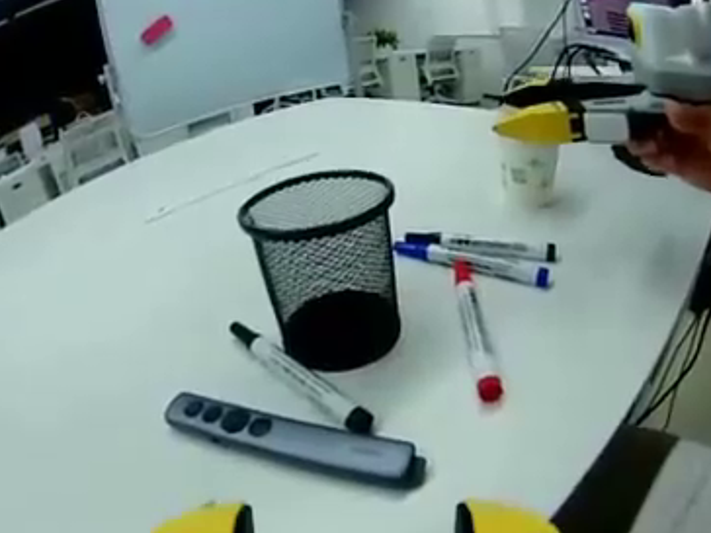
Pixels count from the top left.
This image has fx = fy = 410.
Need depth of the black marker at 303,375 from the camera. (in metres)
The camera is 0.229 m from the black marker at 303,375.
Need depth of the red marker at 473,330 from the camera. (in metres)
The camera is 0.244 m from the red marker at 473,330.
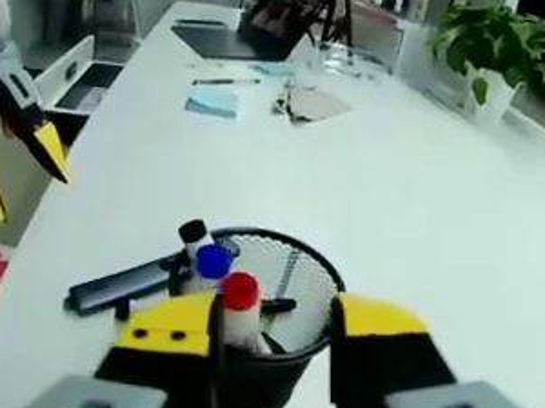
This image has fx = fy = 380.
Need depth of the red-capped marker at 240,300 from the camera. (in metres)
The camera is 0.126 m from the red-capped marker at 240,300.
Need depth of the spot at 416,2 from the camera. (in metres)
The camera is 1.034 m from the spot at 416,2.
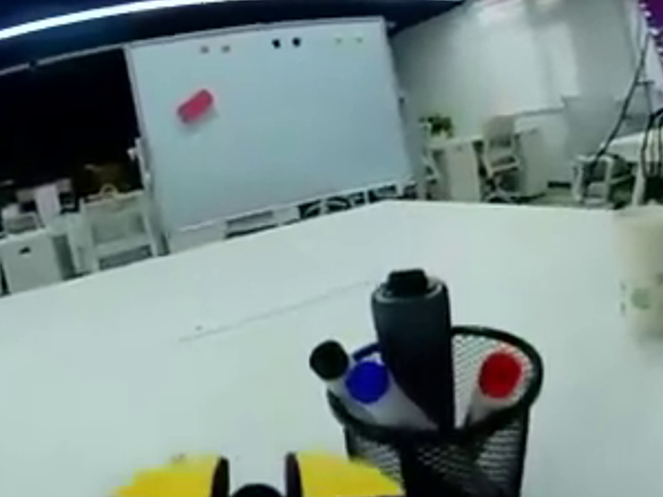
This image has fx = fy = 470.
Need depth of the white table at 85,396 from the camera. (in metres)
The camera is 0.405 m from the white table at 85,396.
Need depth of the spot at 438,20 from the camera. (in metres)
The camera is 5.810 m from the spot at 438,20.
